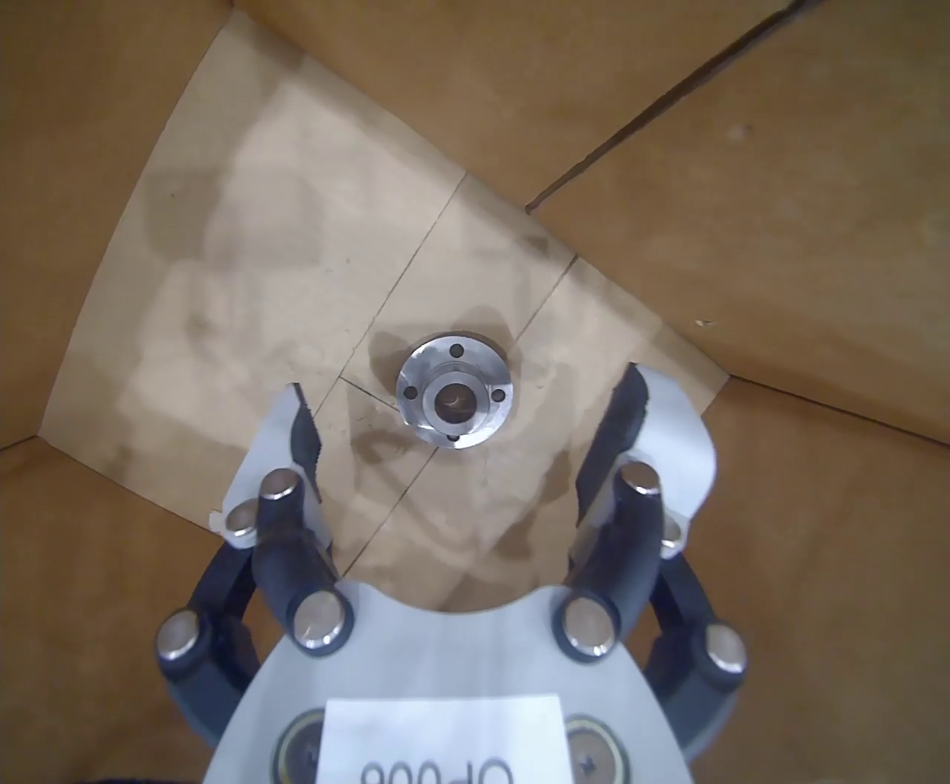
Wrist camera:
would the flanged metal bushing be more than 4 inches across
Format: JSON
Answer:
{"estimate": false}
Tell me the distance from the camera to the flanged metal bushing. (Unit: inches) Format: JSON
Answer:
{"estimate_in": 6.2}
